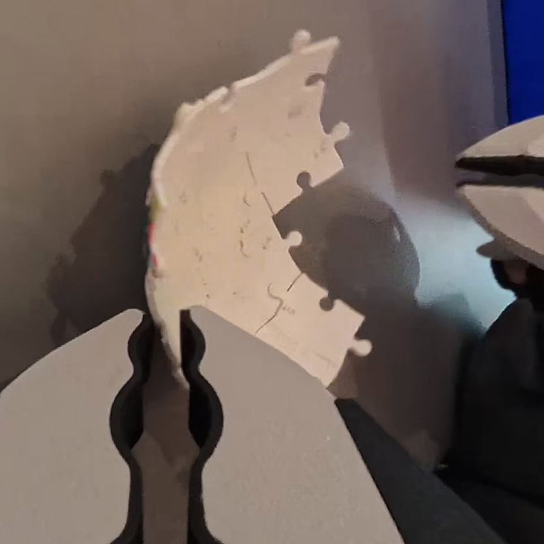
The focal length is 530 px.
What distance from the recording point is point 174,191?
0.474 feet

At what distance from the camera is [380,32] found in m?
0.288

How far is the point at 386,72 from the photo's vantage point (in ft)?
0.959

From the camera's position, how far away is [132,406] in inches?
3.80

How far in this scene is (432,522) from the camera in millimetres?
74

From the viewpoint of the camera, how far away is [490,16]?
41.7cm

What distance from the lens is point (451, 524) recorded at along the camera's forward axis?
74 millimetres

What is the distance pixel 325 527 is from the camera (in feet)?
0.230
